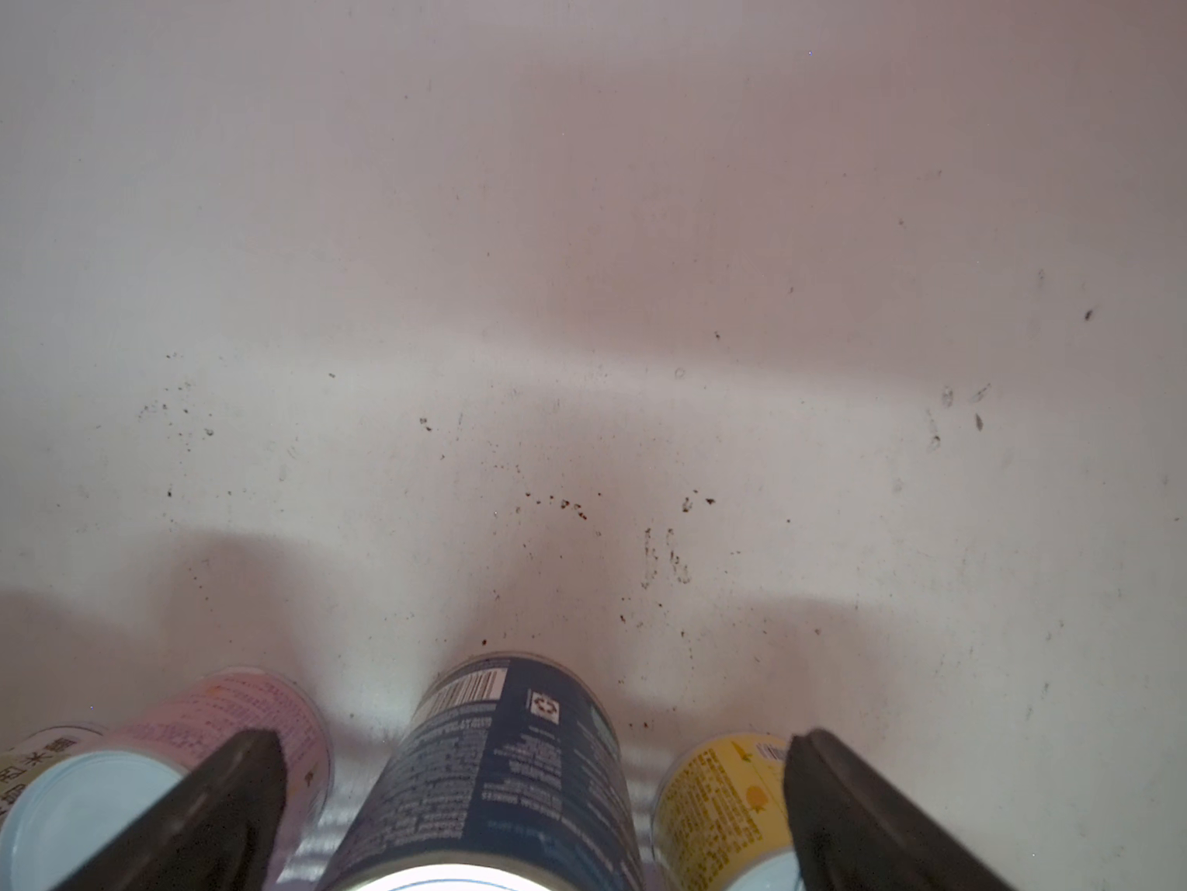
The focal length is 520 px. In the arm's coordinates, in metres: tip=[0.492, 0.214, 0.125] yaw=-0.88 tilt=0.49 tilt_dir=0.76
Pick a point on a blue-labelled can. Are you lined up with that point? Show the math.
Blue-labelled can: pixel (492, 774)
Going straight down, the gripper lands at: (557, 610)
Error right in the picture ~ -0.014 m
Error up in the picture ~ -0.020 m
Picture right, in the arm's axes = (cos(yaw), sin(yaw)) = (cos(-0.88), sin(-0.88)) = (0.637, -0.771)
Picture up, in the arm's axes = (-sin(yaw), cos(yaw)) = (0.771, 0.637)
Move = error right * picture right + error up * picture up = -0.014 * (0.637, -0.771) + (-0.020) * (0.771, 0.637) = (-0.024, -0.002) m
New position = tip + move = (0.492, 0.214) + (-0.024, -0.002) = (0.468, 0.212) m
Length of the move = sqrt((-0.024)**2 + (-0.002)**2) = 0.024 m
Lined up (within 0.02 m)? 0.024 >= 0.02, so no
